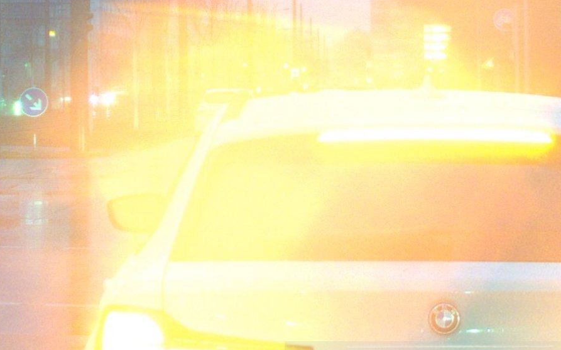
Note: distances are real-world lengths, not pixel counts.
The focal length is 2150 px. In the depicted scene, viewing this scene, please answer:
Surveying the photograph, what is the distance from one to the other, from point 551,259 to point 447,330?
286 millimetres

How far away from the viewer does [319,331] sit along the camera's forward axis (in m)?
4.88

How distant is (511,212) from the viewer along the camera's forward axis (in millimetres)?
4923

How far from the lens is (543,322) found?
4.86 m

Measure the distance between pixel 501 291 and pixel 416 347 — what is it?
231mm

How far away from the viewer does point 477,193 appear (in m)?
4.90

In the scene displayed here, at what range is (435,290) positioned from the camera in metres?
4.88

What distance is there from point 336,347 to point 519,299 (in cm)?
43

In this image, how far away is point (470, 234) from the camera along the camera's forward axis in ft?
16.1

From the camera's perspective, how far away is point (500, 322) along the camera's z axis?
4.85 m

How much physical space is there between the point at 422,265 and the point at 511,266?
204 millimetres

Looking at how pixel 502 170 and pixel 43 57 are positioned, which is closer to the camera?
pixel 502 170

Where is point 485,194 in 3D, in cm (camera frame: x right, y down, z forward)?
(47, 4, 490)

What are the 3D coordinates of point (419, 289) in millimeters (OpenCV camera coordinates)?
(316, 259, 4891)

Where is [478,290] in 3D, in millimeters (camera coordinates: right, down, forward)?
(450, 260, 4886)

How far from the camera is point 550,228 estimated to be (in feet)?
16.0

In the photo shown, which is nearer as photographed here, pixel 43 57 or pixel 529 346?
pixel 529 346

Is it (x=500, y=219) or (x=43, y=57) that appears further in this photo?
(x=43, y=57)

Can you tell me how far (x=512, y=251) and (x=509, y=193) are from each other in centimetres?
14

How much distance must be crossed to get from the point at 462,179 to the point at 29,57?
40.5 metres

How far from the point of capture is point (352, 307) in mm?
4865
